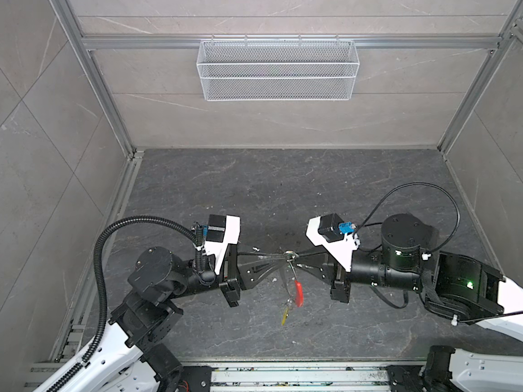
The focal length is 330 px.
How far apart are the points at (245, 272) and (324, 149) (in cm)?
79.0
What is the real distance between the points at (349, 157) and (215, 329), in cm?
73.4
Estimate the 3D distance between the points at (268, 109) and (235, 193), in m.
0.31
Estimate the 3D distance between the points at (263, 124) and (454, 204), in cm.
69.4
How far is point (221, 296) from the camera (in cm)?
88.6
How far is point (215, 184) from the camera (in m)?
1.12
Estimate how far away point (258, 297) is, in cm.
88.4
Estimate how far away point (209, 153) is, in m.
1.22
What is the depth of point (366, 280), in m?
0.49
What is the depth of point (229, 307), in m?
0.86
